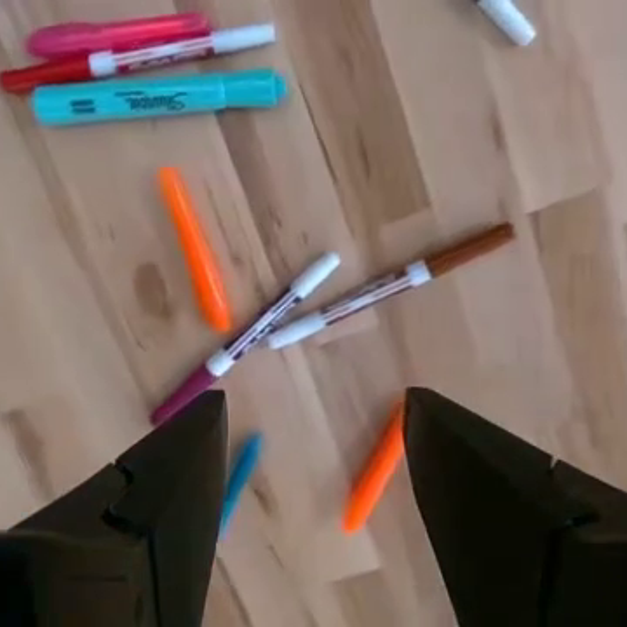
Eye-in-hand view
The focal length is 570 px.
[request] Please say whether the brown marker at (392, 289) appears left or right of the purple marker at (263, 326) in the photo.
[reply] Right.
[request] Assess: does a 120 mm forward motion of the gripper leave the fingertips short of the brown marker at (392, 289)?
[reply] Yes.
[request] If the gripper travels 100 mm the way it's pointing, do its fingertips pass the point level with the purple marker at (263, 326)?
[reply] No.
